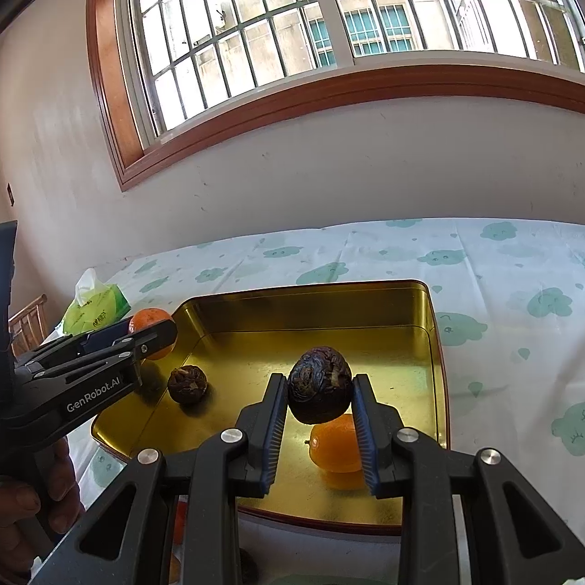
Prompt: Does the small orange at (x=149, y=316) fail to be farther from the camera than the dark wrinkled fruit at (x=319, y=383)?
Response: no

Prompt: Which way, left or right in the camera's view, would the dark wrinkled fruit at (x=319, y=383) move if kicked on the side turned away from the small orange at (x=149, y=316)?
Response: left

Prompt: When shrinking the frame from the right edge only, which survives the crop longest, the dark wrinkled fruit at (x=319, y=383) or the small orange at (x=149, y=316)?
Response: the small orange

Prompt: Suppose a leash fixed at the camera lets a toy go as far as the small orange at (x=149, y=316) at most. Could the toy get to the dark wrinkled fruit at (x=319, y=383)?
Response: yes

